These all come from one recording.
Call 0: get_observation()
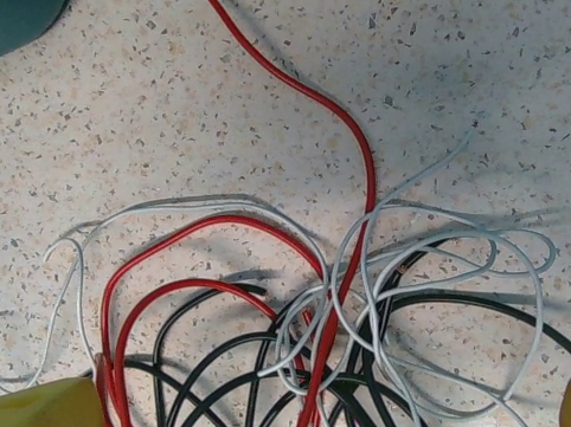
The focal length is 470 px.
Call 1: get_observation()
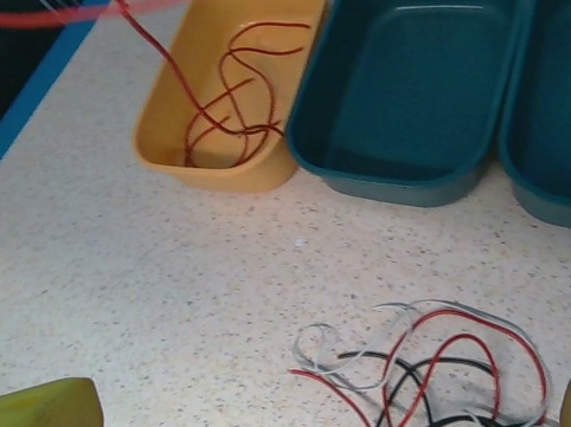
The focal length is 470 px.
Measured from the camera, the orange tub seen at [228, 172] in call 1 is 39.1 cm away.
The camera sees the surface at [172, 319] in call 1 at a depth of 43.2 cm.
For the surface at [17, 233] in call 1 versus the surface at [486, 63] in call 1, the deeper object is the surface at [17, 233] in call 1.
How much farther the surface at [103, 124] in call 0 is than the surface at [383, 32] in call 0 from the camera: 4.0 cm.
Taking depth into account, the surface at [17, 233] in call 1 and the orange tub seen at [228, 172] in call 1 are 32.3 cm apart.
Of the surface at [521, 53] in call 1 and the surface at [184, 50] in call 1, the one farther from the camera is the surface at [184, 50] in call 1.
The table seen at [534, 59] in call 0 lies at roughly 16.0 cm from the camera.
